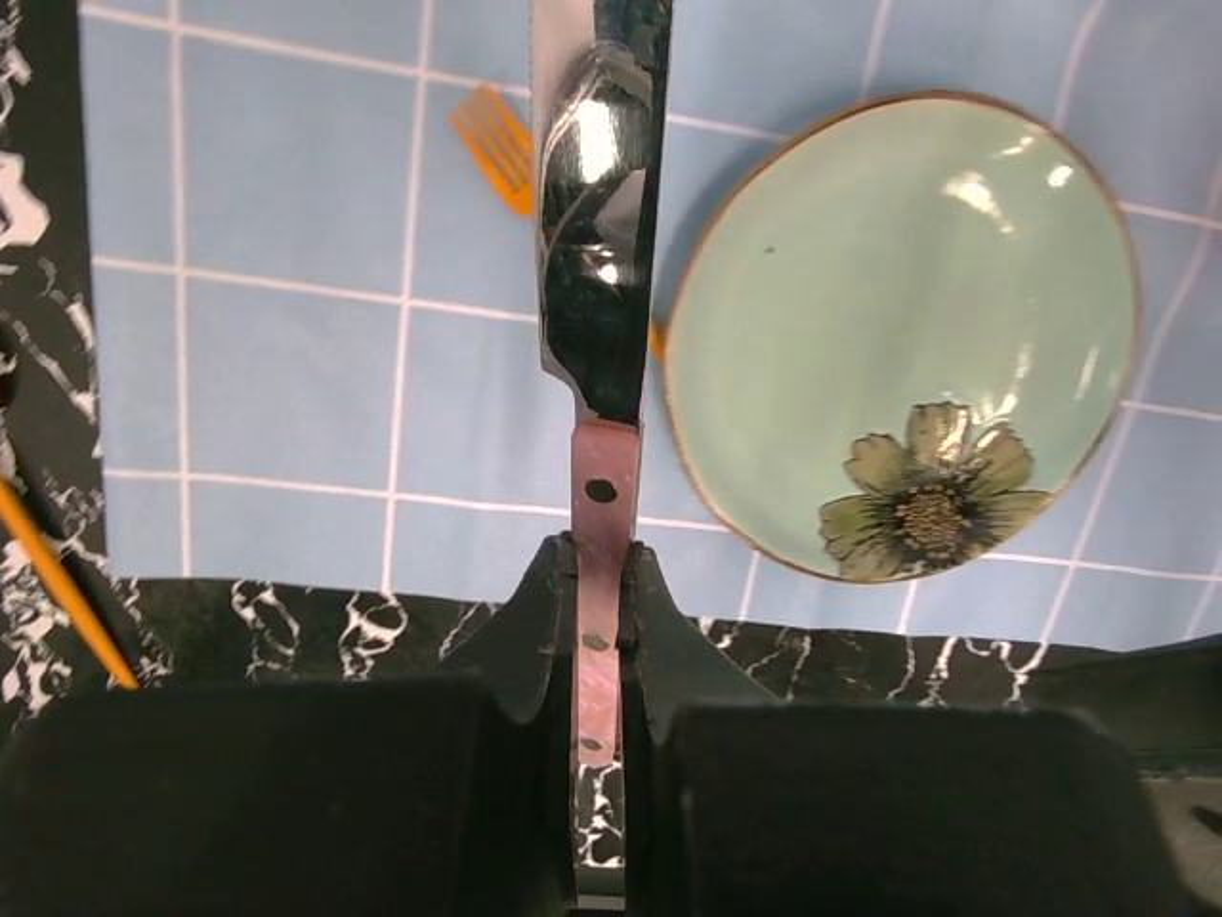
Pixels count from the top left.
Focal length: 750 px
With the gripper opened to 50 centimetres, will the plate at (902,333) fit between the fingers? Yes
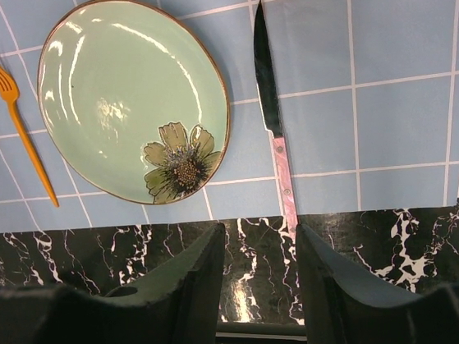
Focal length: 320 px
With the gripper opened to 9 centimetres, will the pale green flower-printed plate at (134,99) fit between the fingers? No
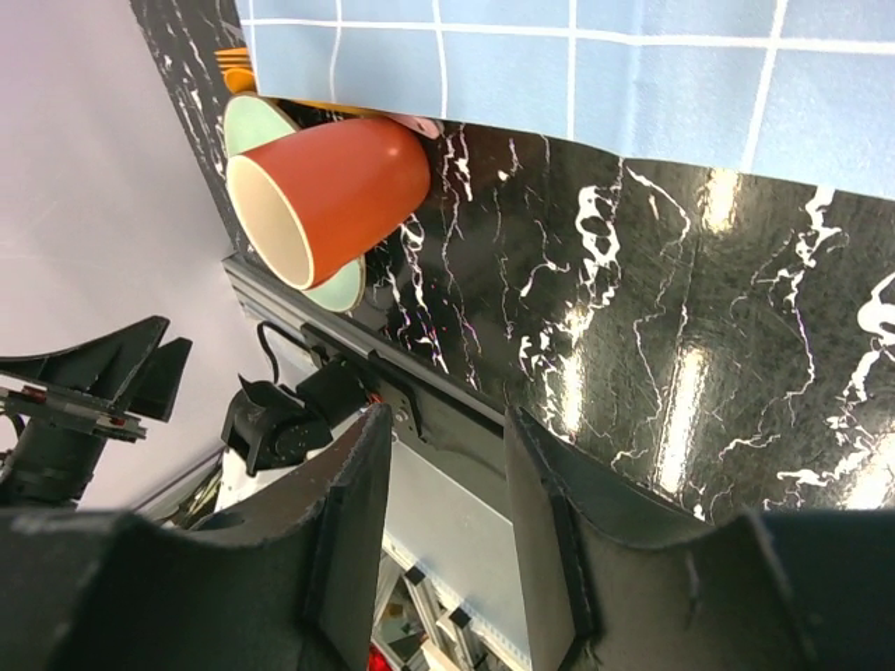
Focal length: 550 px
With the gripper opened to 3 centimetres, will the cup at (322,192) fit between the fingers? No
